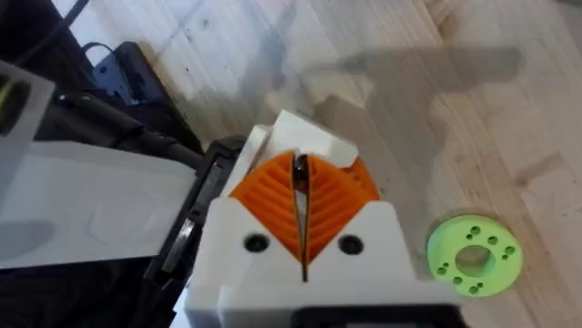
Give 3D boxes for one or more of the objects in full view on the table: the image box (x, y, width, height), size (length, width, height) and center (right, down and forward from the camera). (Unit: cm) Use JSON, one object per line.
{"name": "green plastic ring", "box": [426, 215, 97, 82], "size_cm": [9.1, 8.5, 1.9], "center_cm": [19.3, 9.5, 35.4]}

